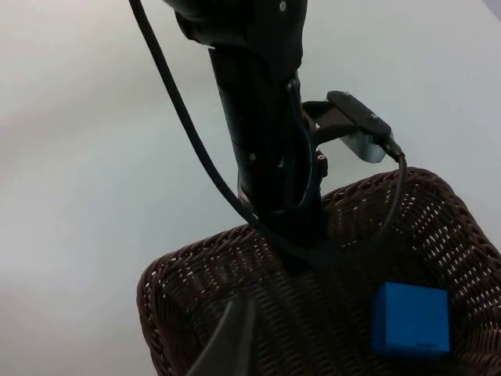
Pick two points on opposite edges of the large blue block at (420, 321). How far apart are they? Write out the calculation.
Real size ≈ 6.3 cm
Edges: (371, 317), (449, 324)
Apparent size = sqrt((449 - 371)^2 + (324 - 317)^2) = 78 px
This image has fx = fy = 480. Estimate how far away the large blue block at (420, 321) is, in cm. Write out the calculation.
Depth = focal length * real size / apparent size = 480 * 6.3 / 78 = 38.8 cm
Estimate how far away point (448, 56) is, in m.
0.60
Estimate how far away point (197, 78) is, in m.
0.57
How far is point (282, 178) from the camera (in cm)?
32.2
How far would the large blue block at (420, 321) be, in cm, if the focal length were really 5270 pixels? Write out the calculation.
Depth = focal length * real size / apparent size = 5270 * 6.3 / 78 = 425.7 cm
